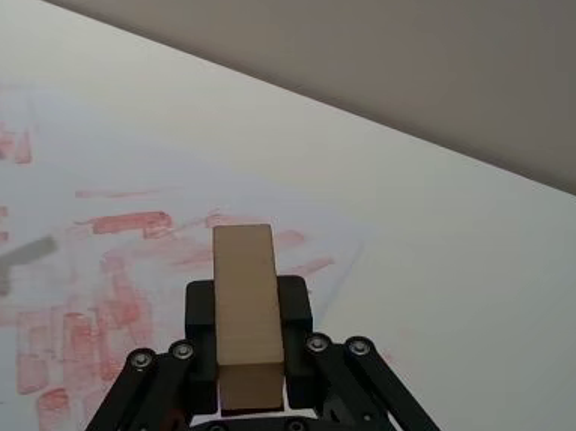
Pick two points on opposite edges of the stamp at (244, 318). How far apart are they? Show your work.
Actual size ≈ 1.7 cm
Endpoints: (214, 320), (280, 317)
Size in the image = √((280 - 214)² + (320 - 317)²) = 66 px
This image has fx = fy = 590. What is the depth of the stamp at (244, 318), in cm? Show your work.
Depth = focal length × actual size / size in the image = 590 × 1.7 / 66 = 15.2 cm
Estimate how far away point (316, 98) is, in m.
0.458
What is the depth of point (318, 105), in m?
0.434
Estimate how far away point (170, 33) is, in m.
0.494
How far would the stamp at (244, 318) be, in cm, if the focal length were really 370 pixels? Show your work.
Depth = focal length × actual size / size in the image = 370 × 1.7 / 66 = 9.5 cm
